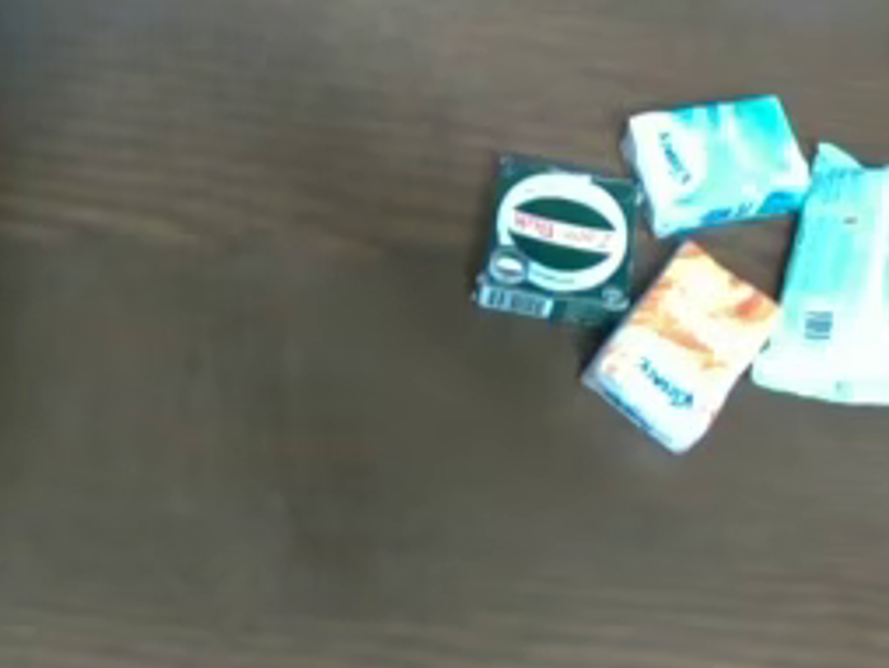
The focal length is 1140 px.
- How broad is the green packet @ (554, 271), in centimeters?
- ~5.7 centimetres
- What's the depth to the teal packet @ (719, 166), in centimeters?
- ~49.5 centimetres
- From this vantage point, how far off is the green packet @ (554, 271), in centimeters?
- ~47.4 centimetres
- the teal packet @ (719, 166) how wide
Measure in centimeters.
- ~7.3 centimetres
